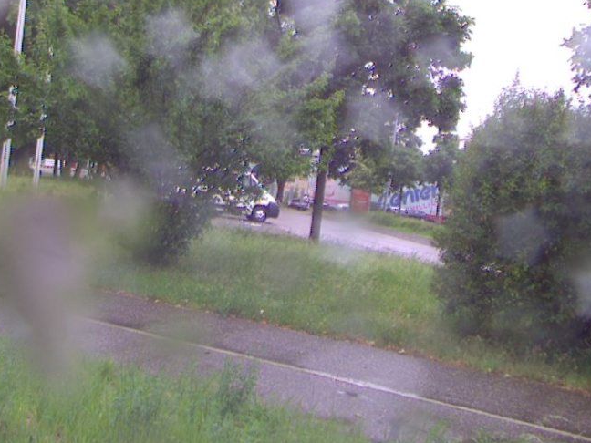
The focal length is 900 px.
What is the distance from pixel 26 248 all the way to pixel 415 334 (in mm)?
6298

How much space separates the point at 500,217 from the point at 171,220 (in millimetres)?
5490

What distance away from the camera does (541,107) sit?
404 inches

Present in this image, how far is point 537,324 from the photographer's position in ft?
32.2

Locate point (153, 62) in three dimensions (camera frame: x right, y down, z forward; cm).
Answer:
(-189, -201, 1172)

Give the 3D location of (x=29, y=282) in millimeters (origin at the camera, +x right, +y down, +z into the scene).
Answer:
(-3377, 742, 11169)

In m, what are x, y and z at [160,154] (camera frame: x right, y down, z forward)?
(-1.96, -0.93, 12.87)

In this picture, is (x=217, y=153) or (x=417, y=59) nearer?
(x=217, y=153)

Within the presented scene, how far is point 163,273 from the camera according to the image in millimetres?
12989

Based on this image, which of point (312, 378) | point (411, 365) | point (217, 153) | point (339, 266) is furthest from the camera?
point (339, 266)

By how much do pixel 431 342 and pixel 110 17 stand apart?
6264 mm

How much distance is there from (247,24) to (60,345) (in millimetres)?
5686

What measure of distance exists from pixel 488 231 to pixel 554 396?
108 inches

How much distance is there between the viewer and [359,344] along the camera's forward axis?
9.78 m

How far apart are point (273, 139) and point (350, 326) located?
129 inches

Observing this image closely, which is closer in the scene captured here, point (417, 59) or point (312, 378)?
point (312, 378)

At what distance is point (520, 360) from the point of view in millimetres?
9737

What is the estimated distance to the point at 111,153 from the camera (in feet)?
43.3

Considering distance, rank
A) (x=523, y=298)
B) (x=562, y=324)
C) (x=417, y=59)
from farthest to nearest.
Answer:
(x=417, y=59)
(x=523, y=298)
(x=562, y=324)

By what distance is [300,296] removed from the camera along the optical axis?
11.0 m

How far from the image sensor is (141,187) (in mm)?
13511

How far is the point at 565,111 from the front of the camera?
9.94 metres

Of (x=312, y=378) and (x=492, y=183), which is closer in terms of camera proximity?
(x=312, y=378)
